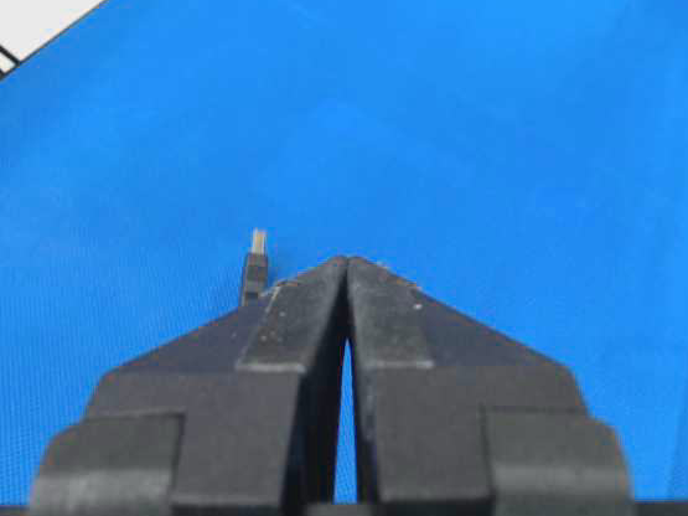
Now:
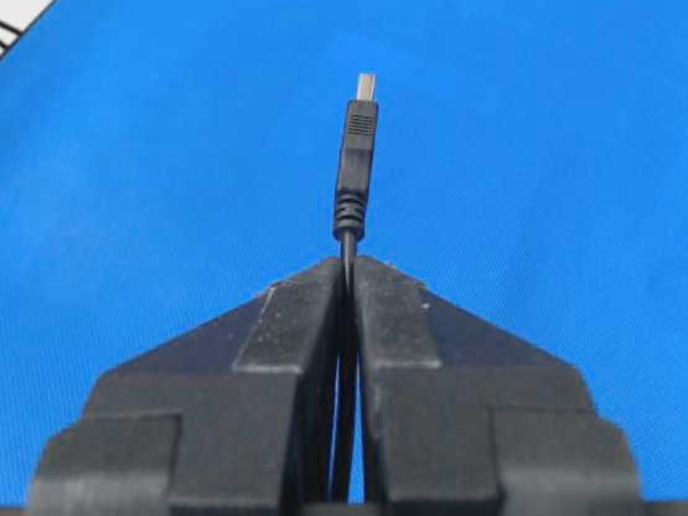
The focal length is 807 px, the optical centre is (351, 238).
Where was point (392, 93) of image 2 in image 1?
[369, 156]
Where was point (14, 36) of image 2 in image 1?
[12, 64]
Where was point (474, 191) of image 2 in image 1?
[440, 254]
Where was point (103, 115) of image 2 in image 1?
[92, 145]
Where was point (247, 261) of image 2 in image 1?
[219, 294]
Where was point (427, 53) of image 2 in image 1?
[404, 126]
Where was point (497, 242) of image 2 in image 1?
[460, 302]
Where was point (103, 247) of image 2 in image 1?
[79, 266]
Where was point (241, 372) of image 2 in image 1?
on the gripper
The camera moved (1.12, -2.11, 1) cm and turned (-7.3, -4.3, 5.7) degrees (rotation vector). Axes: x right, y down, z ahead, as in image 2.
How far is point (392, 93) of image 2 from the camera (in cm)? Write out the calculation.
In image 1: (369, 156)
Lens distortion: small
With the camera's turn undone = (369, 156) rotated by (7.3, 4.3, -5.7) degrees = (417, 45)
Parallax in y = 45 - 93 = -48 px
Pixels from centre = 45 - 238 = -193 px
Depth = (focal length * move down - pixels from centre * move ahead) / parallax = (807 * (-2.11) - (-193) * 1) / (-48) = (-1702.77 - (-193)) / (-48) = -1509.77 / (-48) = 31.5 cm
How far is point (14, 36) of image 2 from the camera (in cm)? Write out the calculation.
In image 1: (12, 64)
Lens distortion: small
With the camera's turn undone = (12, 64) rotated by (7.3, 4.3, -5.7) degrees = (51, -8)
Parallax in y = -8 - 36 = -44 px
Pixels from centre = -8 - 238 = -246 px
Depth = (focal length * move down - pixels from centre * move ahead) / parallax = (807 * (-2.11) - (-246) * 1) / (-44) = (-1702.77 - (-246)) / (-44) = -1456.77 / (-44) = 33.1 cm
